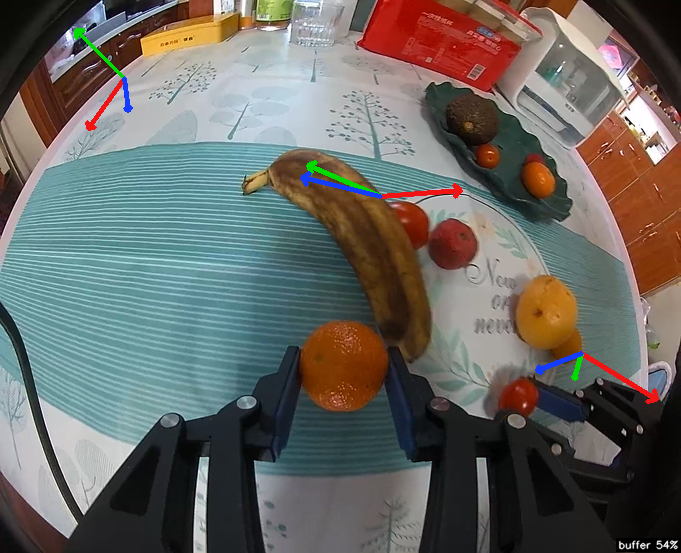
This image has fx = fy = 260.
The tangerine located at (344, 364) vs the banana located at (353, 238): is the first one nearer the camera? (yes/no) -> yes
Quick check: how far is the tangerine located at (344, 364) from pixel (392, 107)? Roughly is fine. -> 28 cm
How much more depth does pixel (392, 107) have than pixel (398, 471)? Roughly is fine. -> 12 cm
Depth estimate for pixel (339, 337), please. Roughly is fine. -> 10 cm
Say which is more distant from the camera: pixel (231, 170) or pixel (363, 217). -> pixel (231, 170)
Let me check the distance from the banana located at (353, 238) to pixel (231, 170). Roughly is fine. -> 12 cm
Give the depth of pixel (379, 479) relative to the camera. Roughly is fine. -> 12 cm
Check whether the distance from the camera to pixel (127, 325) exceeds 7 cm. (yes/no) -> yes
